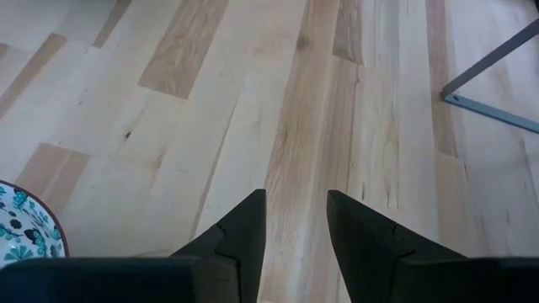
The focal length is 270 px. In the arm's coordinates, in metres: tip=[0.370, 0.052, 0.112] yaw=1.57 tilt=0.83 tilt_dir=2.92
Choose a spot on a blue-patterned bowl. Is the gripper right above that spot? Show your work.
Blue-patterned bowl: at (32, 236)
Going straight down, the gripper lands at: (247, 240)
Gap right in the image ≈ -0.138 m
Gap up in the image ≈ -0.007 m
Image right, in the arm's axes = (cos(yaw), sin(yaw)) = (cos(1.57), sin(1.57)) = (0.001, 1.000)
Image up, in the arm's axes = (-sin(yaw), cos(yaw)) = (-1.000, 0.001)
Move = gap right × image right + gap up × image up = -0.138 × (0.001, 1.000) + (-0.007) × (-1.000, 0.001) = (0.007, -0.138) m
Target = tip + move = (0.370, 0.052) + (0.007, -0.138) = (0.377, -0.086) m
Distance to move = √(0.007² + (-0.138)²) = 0.138 m
Lined up (within 0.02 m)? 0.138 ≥ 0.02, so no
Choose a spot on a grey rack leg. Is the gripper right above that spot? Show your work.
Grey rack leg: at (498, 114)
Going straight down, the gripper lands at: (247, 240)
Gap right in the image ≈ 0.311 m
Gap up in the image ≈ 0.162 m
Image right, in the arm's axes = (cos(yaw), sin(yaw)) = (cos(1.57), sin(1.57)) = (0.001, 1.000)
Image up, in the arm's axes = (-sin(yaw), cos(yaw)) = (-1.000, 0.001)
Move = gap right × image right + gap up × image up = 0.311 × (0.001, 1.000) + 0.162 × (-1.000, 0.001) = (-0.162, 0.311) m
Target = tip + move = (0.370, 0.052) + (-0.162, 0.311) = (0.208, 0.363) m
Distance to move = √((-0.162)² + 0.311²) = 0.351 m
Lined up (within 0.02 m)? 0.351 ≥ 0.02, so no
